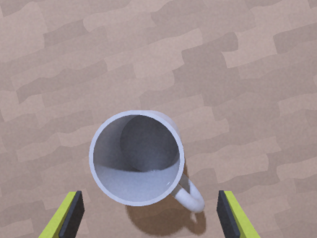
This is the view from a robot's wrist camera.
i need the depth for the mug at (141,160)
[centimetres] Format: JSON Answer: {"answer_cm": 25.2}
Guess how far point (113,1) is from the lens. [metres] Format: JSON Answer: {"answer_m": 0.252}
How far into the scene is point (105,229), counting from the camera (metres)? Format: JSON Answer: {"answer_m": 0.262}
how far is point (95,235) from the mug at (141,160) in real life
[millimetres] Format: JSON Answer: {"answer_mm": 101}
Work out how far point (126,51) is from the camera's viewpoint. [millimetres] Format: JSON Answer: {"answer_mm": 253}
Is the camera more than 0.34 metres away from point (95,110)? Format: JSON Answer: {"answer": false}
